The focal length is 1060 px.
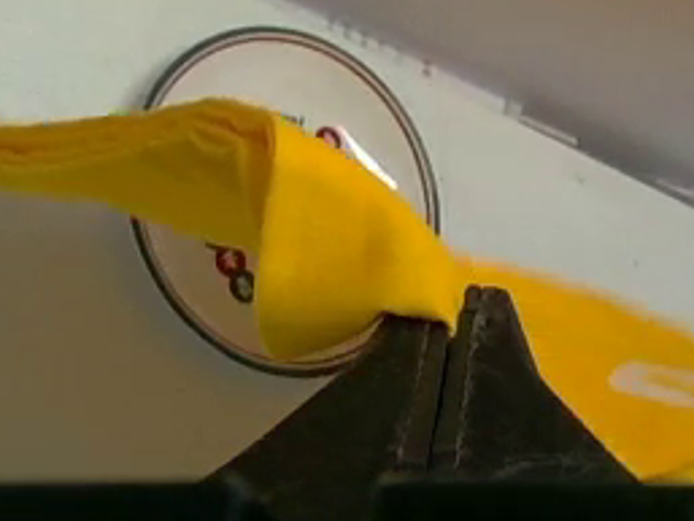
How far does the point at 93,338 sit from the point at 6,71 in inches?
5.44

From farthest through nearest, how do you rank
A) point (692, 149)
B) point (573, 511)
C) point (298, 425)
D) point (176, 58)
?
point (692, 149)
point (176, 58)
point (298, 425)
point (573, 511)

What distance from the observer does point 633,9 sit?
61.9 cm

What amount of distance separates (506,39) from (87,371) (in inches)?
12.89

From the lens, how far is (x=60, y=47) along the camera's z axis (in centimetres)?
56.1

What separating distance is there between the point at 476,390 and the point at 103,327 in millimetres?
466

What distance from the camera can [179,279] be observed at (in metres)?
0.569

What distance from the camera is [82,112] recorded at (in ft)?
1.845

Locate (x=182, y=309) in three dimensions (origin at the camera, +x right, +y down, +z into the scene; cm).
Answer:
(-8.3, 2.4, 56.6)

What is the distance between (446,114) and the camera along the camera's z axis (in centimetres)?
70.9

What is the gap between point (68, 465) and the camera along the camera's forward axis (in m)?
0.527

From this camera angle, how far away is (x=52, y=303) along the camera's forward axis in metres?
0.535

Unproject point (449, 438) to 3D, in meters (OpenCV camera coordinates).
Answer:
(0.009, 0.015, 0.091)

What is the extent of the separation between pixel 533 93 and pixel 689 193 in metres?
0.211

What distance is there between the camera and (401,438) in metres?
0.091

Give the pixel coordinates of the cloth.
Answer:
[306, 222]

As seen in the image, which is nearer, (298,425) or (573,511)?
(573,511)

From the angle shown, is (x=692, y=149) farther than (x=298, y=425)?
Yes
